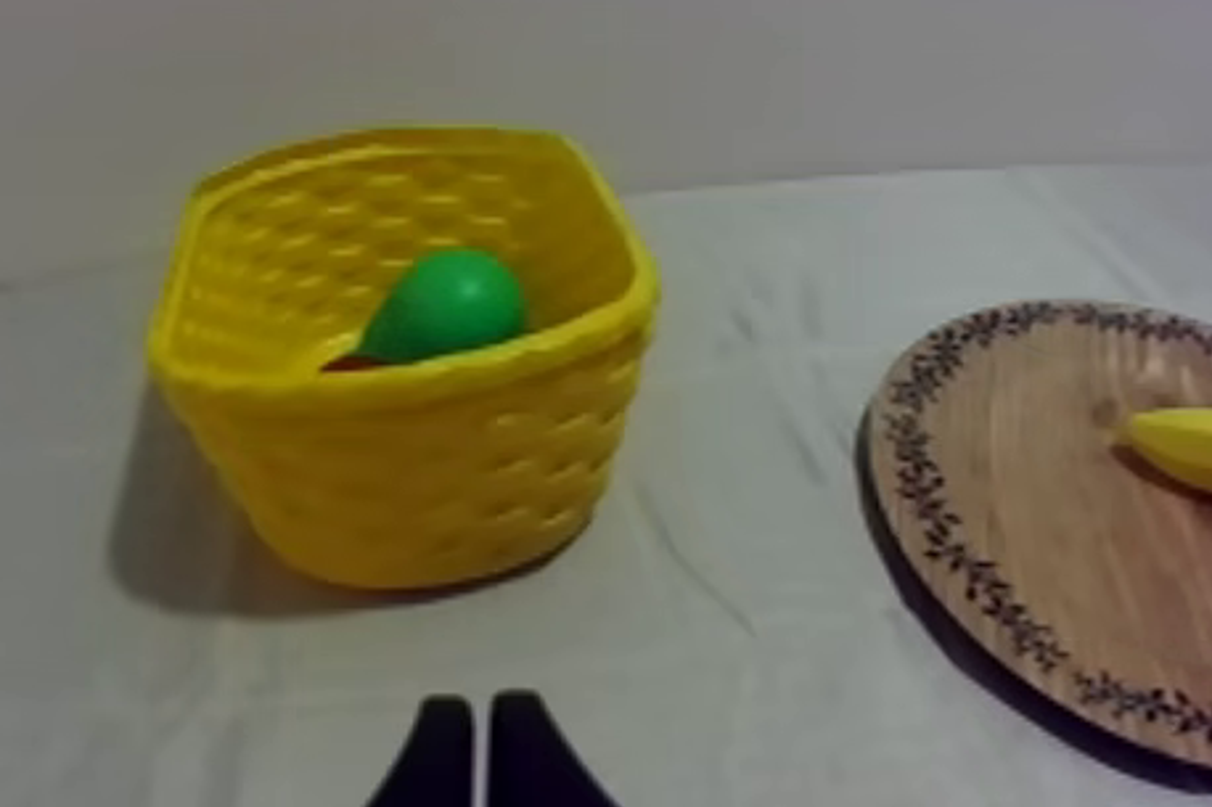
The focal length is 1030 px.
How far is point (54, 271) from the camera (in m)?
0.664
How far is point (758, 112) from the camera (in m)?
0.634
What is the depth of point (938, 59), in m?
0.612
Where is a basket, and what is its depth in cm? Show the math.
Position in the image: (414, 448)
Endpoints: (146, 358), (644, 358)
Span in the image = 644 − 146 = 498 px
True span ≈ 16.9 cm
Depth = focal length × true span ÷ span in the image = 1030 × 16.9 ÷ 498 = 35.0 cm
